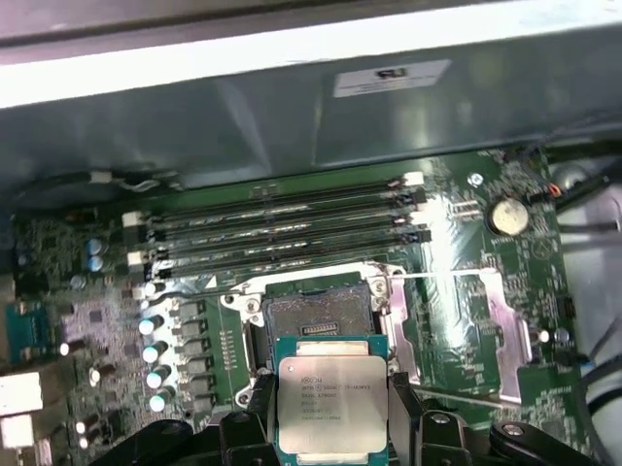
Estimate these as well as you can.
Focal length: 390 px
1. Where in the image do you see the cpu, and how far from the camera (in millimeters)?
(331, 400), 151 mm
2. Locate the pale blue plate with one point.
Pale blue plate not visible
